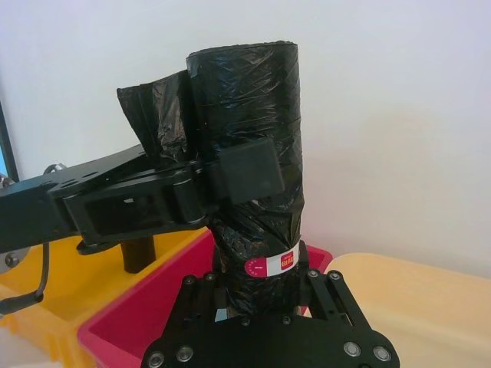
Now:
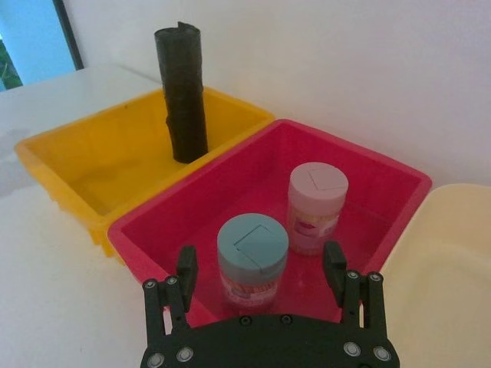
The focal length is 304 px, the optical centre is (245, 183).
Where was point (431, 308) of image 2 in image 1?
hidden
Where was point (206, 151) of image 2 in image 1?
[155, 259]
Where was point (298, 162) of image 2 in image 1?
hidden
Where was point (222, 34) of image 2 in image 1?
hidden
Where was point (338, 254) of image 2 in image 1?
hidden
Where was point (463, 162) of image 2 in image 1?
[354, 239]
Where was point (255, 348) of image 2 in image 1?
on the gripper
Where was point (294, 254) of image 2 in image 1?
hidden
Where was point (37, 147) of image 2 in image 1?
out of view
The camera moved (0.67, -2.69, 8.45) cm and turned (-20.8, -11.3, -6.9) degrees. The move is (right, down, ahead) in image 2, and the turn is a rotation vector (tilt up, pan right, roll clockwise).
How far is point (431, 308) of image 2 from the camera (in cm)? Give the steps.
Match in image 1: hidden, so can't triangulate
Depth ≈ 26.0 cm
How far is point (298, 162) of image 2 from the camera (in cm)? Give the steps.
Match in image 1: hidden, so can't triangulate
Depth ≈ 37.7 cm
